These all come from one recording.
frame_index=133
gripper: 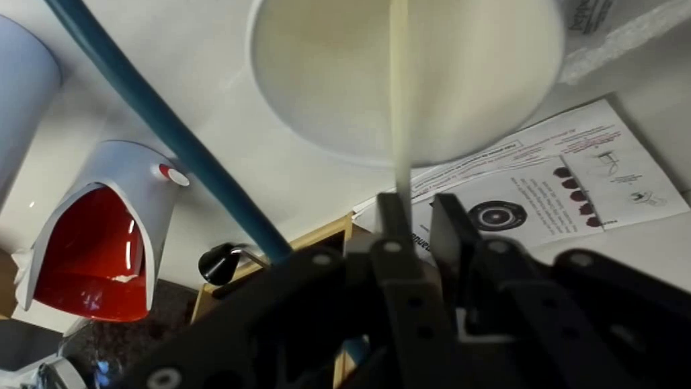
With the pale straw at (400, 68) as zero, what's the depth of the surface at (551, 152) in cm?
~15.2 cm.
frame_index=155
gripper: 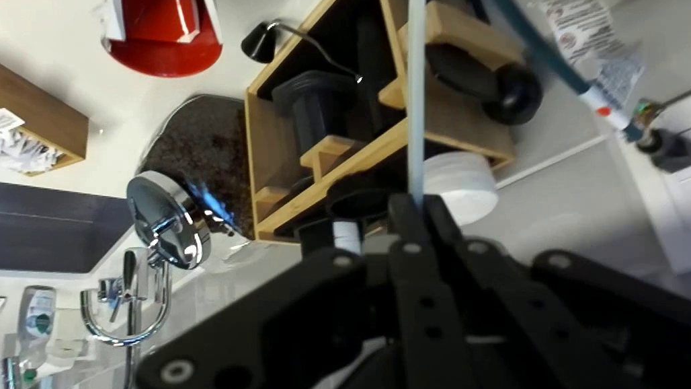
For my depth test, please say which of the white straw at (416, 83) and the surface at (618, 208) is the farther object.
The surface at (618, 208).
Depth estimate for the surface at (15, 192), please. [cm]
~114.9 cm.
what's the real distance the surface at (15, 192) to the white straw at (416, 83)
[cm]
~126.5 cm.
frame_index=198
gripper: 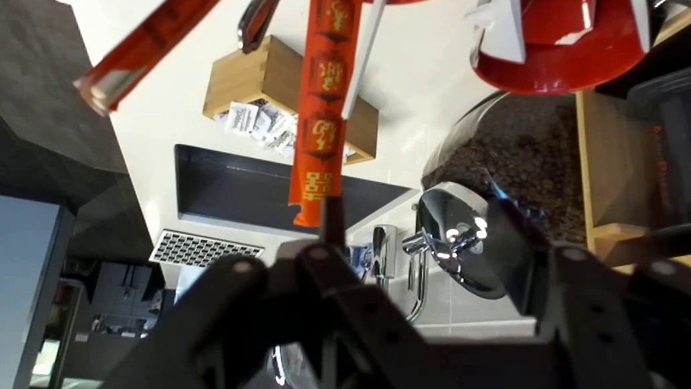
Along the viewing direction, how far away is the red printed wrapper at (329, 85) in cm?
~22.6 cm.
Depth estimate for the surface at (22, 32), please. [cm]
~194.4 cm.
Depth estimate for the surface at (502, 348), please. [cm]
~9.7 cm.
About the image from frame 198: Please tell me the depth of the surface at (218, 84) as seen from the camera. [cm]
~48.0 cm.
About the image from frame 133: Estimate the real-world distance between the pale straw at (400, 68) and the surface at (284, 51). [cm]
~4.6 cm.
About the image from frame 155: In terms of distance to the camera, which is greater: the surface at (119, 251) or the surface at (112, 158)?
The surface at (119, 251).
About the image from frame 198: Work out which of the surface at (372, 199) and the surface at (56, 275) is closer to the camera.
The surface at (372, 199).
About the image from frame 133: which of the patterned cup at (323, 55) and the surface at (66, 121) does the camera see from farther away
The surface at (66, 121).
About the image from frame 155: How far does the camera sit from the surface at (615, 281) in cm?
~11.6 cm.
